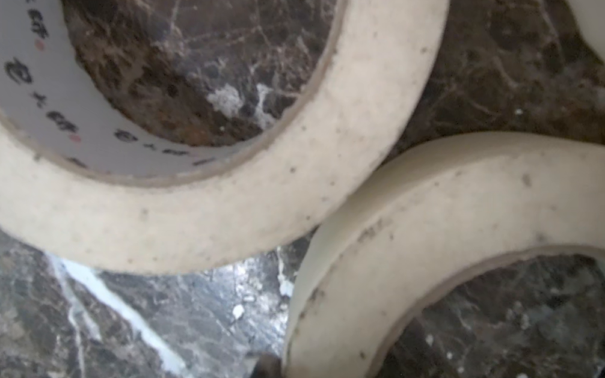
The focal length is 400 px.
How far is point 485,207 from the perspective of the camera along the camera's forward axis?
0.08 meters

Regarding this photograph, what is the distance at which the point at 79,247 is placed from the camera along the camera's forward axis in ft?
0.29

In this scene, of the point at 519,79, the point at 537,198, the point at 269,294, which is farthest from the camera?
the point at 269,294

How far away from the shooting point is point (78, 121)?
0.10 meters

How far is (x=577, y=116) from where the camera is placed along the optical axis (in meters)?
0.10

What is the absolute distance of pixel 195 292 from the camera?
0.13 metres

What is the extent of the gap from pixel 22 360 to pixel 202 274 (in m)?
0.07

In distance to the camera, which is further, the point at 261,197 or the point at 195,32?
the point at 195,32

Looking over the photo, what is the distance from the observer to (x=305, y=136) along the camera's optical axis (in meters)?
0.08

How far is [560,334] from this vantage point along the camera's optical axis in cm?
12.2

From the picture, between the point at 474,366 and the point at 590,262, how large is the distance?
0.04 meters

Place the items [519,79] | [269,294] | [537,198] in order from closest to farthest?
1. [537,198]
2. [519,79]
3. [269,294]

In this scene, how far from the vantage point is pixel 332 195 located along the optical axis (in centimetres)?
8.0

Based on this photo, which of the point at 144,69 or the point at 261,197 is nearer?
the point at 261,197

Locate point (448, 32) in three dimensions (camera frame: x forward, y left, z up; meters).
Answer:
(0.103, -0.039, 0.040)

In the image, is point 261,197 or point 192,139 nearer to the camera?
point 261,197

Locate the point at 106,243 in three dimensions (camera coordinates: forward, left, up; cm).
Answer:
(8.8, 4.0, -1.0)

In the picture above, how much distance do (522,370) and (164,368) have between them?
0.11 metres

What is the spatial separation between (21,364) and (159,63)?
4.07 inches

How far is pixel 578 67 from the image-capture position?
102mm

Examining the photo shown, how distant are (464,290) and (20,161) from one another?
116mm

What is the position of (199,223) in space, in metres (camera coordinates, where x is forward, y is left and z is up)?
(0.084, 0.021, -0.006)

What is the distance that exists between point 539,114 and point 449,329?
6.5 centimetres
